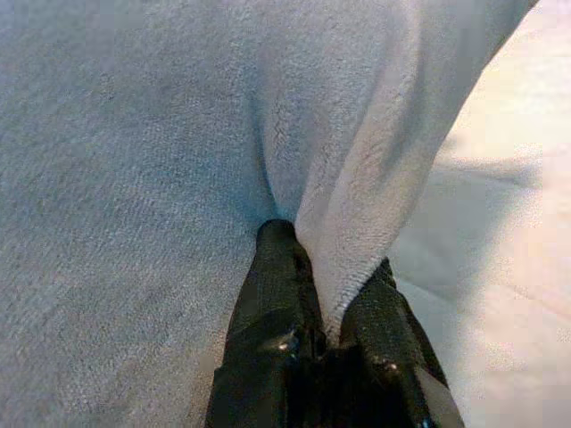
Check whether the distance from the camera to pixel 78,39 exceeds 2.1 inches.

yes

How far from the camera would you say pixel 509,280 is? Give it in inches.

9.8 inches

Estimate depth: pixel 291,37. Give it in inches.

3.0 inches

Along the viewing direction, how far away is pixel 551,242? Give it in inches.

10.0 inches

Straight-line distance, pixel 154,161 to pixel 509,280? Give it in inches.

10.1 inches

